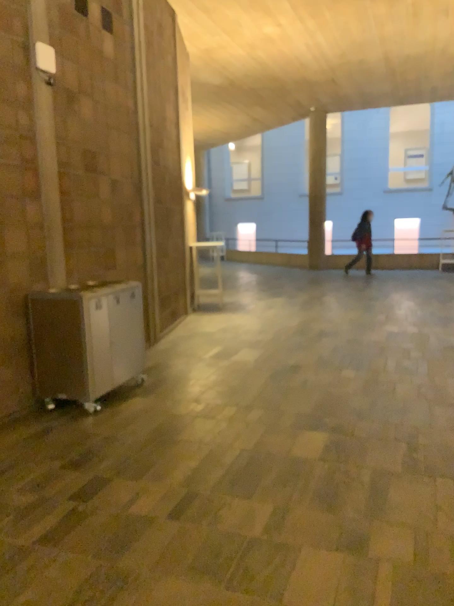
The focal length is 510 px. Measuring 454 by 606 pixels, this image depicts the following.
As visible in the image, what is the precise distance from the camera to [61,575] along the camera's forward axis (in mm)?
2279

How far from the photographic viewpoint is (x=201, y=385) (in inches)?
188

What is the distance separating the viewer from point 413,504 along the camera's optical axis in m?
2.76

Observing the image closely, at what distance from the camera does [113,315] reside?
4.61m

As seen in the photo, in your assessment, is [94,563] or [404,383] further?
[404,383]

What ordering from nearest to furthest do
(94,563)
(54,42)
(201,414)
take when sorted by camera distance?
(94,563) → (201,414) → (54,42)

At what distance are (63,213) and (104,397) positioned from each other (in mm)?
1719

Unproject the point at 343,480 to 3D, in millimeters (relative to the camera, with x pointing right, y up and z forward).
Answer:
(692, -1089, 3020)

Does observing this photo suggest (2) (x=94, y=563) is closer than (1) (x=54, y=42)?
Yes

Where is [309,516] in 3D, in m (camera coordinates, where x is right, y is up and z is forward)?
(0.44, -1.15, 2.66)

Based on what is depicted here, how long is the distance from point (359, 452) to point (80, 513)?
1.79 m

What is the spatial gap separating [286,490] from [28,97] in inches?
144

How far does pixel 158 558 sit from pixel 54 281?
2870 millimetres

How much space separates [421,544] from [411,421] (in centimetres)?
152

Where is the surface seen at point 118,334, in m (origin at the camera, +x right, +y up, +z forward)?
(-0.99, -0.34, 4.69)

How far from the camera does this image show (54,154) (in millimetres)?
4523

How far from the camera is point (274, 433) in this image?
12.2 ft

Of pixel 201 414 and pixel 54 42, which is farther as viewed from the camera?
pixel 54 42

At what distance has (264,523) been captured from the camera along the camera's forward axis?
8.55 ft

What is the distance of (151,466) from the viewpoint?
3256 millimetres

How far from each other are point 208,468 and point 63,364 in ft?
5.72

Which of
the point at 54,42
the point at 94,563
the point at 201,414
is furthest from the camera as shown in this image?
the point at 54,42

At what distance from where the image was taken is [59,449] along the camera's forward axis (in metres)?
3.54
